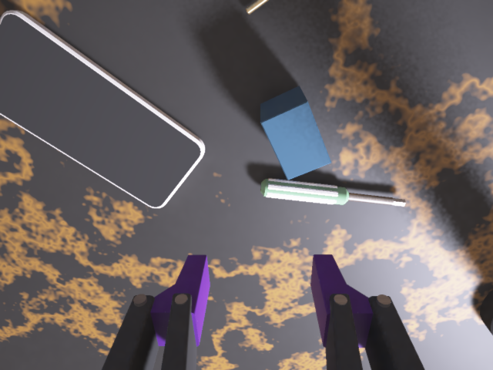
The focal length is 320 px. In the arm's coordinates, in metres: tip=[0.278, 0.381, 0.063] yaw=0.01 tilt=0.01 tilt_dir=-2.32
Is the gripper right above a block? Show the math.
Block: pixel (293, 133)
Spot straight below the gripper: (259, 161)
Offset right in the image ≈ 0.020 m
Offset up in the image ≈ 0.039 m
Image right, in the arm's axes = (cos(yaw), sin(yaw)) = (cos(0.01), sin(0.01)) = (1.000, 0.010)
Image up, in the arm's axes = (-sin(yaw), cos(yaw)) = (-0.010, 1.000)
Move = offset right * image right + offset up * image up = 0.020 * (1.000, 0.010) + 0.039 * (-0.010, 1.000) = (0.020, 0.039) m
New position = tip + move = (0.278, 0.381) + (0.020, 0.039) = (0.298, 0.420) m
Length of the move = sqrt(0.020^2 + 0.039^2) = 0.044 m
Lined up (within 0.02 m)? 0.044 >= 0.02, so no
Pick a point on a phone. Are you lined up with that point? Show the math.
Phone: pixel (91, 113)
Spot straight below the gripper: (259, 161)
Offset right in the image ≈ -0.120 m
Offset up in the image ≈ 0.043 m
Image right, in the arm's axes = (cos(yaw), sin(yaw)) = (cos(0.01), sin(0.01)) = (1.000, 0.010)
Image up, in the arm's axes = (-sin(yaw), cos(yaw)) = (-0.010, 1.000)
Move = offset right * image right + offset up * image up = -0.120 * (1.000, 0.010) + 0.043 * (-0.010, 1.000) = (-0.120, 0.042) m
New position = tip + move = (0.278, 0.381) + (-0.120, 0.042) = (0.158, 0.423) m
Length of the move = sqrt((-0.120)^2 + 0.042^2) = 0.127 m
Lined up (within 0.02 m)? 0.127 >= 0.02, so no
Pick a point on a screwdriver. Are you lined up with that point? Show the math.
Screwdriver: pixel (320, 193)
Spot straight below the gripper: (259, 161)
Offset right in the image ≈ 0.046 m
Offset up in the image ≈ -0.020 m
Image right, in the arm's axes = (cos(yaw), sin(yaw)) = (cos(0.01), sin(0.01)) = (1.000, 0.010)
Image up, in the arm's axes = (-sin(yaw), cos(yaw)) = (-0.010, 1.000)
Move = offset right * image right + offset up * image up = 0.046 * (1.000, 0.010) + (-0.020) * (-0.010, 1.000) = (0.046, -0.020) m
New position = tip + move = (0.278, 0.381) + (0.046, -0.020) = (0.324, 0.361) m
Length of the move = sqrt(0.046^2 + (-0.020)^2) = 0.050 m
Lined up (within 0.02 m)? 0.050 >= 0.02, so no
